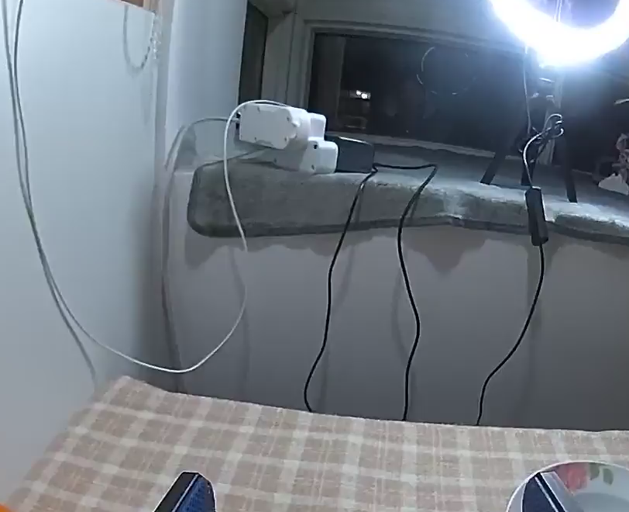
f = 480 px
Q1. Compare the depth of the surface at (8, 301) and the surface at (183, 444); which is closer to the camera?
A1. surface at (8, 301)

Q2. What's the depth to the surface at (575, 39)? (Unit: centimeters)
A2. 54.8

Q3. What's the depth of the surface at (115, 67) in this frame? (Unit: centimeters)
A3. 43.5

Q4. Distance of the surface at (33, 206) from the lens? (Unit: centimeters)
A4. 34.3

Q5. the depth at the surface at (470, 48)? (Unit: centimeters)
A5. 118.1

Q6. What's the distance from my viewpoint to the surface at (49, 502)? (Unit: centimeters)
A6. 29.1

